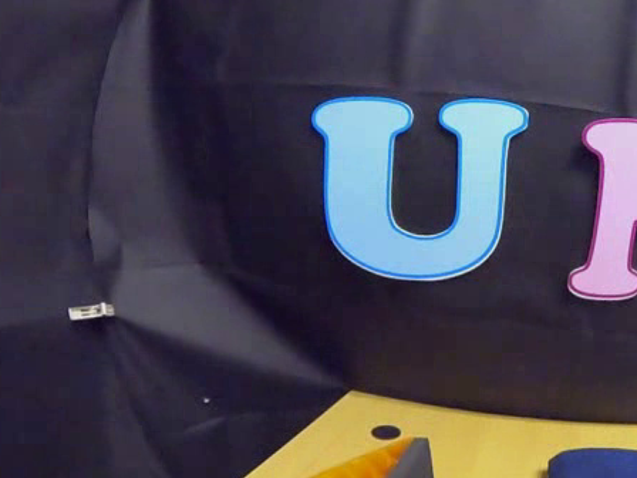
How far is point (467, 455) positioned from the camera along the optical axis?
68.1 centimetres

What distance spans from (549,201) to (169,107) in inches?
30.78

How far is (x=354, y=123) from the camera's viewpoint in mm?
703

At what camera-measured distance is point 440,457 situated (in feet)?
2.262

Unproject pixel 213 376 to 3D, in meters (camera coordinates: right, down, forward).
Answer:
(-0.255, 0.319, 0.948)

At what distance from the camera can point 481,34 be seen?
1.942ft

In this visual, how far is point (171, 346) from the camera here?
0.930 m

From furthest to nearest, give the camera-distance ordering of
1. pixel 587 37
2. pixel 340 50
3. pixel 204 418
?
1. pixel 204 418
2. pixel 340 50
3. pixel 587 37

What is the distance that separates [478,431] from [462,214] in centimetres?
46.3

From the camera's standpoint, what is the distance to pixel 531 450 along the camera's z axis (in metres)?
0.657

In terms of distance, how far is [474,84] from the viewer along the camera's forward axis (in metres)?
0.608

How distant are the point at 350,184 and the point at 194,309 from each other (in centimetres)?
46.7

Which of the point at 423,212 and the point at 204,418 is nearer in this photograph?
the point at 423,212

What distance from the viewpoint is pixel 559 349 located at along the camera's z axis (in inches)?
25.32

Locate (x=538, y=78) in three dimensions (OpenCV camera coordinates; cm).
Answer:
(29.5, -26.8, 56.2)

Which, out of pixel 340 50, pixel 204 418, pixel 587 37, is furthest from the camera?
pixel 204 418

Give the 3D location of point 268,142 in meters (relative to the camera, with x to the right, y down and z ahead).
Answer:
(-0.100, -0.185, 0.801)

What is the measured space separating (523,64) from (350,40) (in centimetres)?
28.7

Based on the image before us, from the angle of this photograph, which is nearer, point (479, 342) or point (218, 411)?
point (479, 342)

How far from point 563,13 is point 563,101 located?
0.533ft

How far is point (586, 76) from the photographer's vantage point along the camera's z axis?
52.6 centimetres

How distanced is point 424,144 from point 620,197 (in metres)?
0.307

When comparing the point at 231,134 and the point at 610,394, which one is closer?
the point at 610,394
